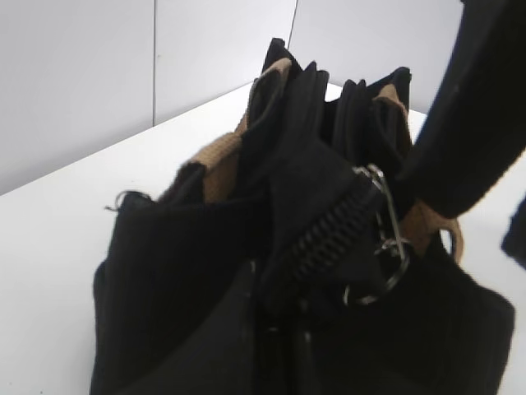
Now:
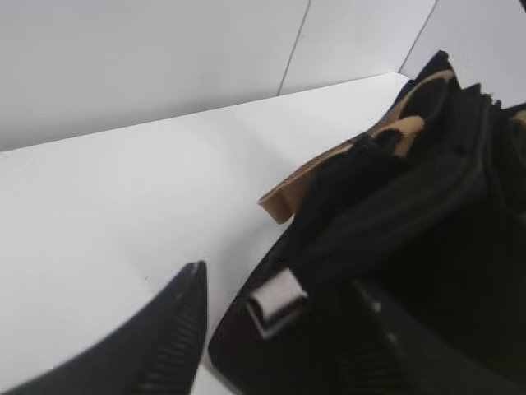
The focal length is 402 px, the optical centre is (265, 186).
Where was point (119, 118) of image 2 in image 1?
out of view
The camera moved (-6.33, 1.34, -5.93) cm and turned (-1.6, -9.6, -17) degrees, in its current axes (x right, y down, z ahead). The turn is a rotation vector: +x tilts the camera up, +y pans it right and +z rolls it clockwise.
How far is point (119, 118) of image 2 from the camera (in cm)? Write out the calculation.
Match in image 1: out of view, so can't triangulate
Depth by eye ≈ 45.2 cm
